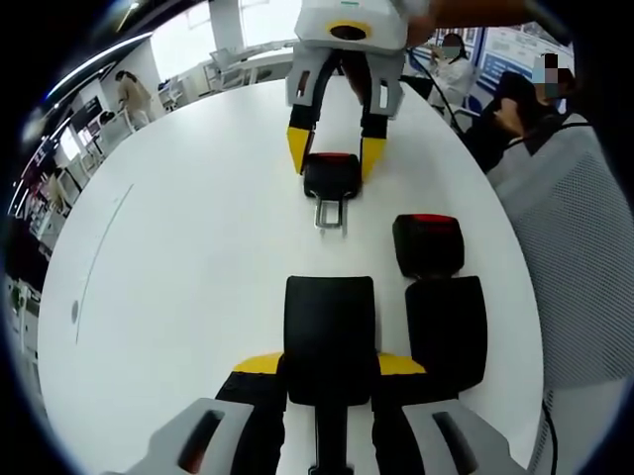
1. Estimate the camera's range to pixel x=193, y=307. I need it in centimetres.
approximately 14.4 centimetres
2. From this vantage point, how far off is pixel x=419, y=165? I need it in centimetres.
approximately 21.8 centimetres
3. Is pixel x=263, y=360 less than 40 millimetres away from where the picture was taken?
no
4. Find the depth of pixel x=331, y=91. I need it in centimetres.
approximately 34.9 centimetres
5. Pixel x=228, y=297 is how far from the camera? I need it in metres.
approximately 0.149 metres
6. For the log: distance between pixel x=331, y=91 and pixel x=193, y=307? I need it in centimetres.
approximately 45.1 centimetres
